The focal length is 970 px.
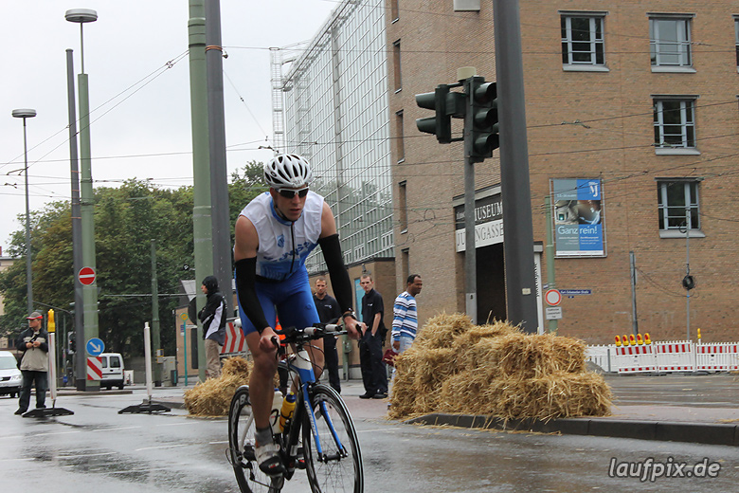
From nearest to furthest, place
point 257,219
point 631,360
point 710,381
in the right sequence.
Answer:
point 257,219 < point 710,381 < point 631,360

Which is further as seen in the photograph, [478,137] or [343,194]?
[343,194]

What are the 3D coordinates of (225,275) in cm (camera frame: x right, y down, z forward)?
(-217, 44, 1460)

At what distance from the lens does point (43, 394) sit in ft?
56.8

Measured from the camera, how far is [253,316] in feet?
16.7

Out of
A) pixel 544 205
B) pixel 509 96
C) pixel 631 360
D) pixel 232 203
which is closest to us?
pixel 509 96

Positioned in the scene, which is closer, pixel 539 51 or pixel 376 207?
pixel 539 51

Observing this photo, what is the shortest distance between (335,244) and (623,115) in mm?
31362

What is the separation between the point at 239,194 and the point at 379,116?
22494 millimetres

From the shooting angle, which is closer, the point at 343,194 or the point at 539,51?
the point at 539,51

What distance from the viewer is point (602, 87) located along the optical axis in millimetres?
34938

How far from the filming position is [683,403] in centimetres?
1184

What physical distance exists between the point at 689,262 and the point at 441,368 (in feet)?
87.0

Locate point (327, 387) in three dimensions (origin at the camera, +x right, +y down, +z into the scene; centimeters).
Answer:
(-22, 72, 498)

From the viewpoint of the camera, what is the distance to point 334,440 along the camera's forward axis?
482 cm

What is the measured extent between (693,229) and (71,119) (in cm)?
2235

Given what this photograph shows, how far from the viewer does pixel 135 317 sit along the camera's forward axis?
6462 cm

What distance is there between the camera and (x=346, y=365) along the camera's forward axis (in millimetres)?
34688

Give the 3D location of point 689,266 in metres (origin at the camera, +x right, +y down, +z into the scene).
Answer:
(11.63, 0.74, 35.16)

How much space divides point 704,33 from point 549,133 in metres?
7.33

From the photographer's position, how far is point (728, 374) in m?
25.5

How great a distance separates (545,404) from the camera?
9.21 meters

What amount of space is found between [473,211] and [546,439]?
3829mm
